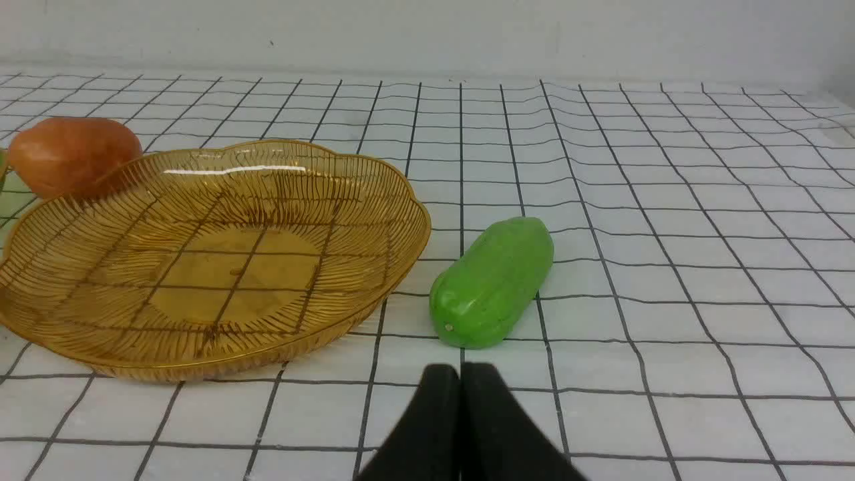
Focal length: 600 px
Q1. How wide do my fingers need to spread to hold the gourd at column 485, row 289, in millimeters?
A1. About 47 mm

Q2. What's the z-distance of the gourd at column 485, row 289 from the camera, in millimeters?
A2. About 323 mm

